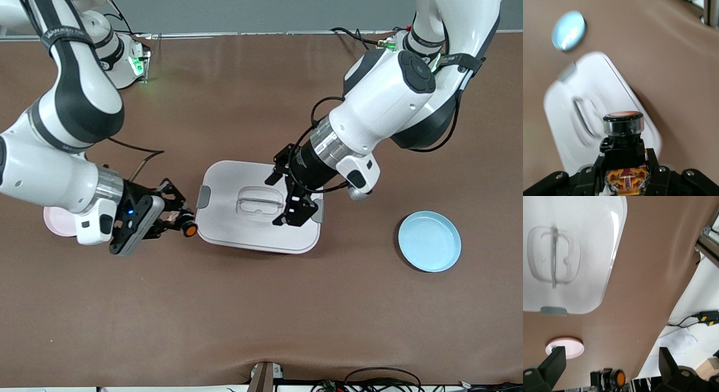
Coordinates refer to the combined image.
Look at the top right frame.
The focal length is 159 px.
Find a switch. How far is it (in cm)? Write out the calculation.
Pixel: (622, 132)
Endpoints: (603, 125), (644, 122)
Size in pixels = sqrt((644 - 603)^2 + (125 - 122)^2) = 41 px
Physical size: about 3.4 cm
Depth = focal length * physical size / size in pixels = 159 * 3.4 / 41 = 13.2 cm
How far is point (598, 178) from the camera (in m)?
0.120
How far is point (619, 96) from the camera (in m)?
0.368
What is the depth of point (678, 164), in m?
0.426
